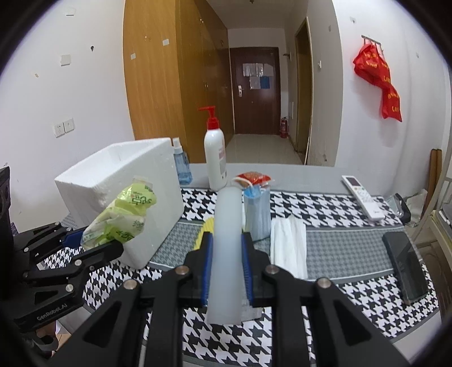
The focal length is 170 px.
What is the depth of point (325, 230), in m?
0.28
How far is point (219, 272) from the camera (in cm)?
10.7
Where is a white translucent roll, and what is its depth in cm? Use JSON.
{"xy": [227, 245], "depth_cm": 11.6}
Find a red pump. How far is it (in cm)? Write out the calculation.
Position in the image: (215, 158)
Edge pixels: (204, 149), (225, 147)
Span in pixels = √((225 − 204)² + (149 − 147)²) = 21 px
Real span ≈ 4.9 cm
Depth = focal length × real span / span in pixels = 170 × 4.9 / 21 = 39.7 cm
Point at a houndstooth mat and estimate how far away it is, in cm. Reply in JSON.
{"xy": [324, 203], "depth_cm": 35.0}
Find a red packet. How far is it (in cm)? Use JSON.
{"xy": [254, 178], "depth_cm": 41.7}
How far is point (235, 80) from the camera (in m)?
3.15
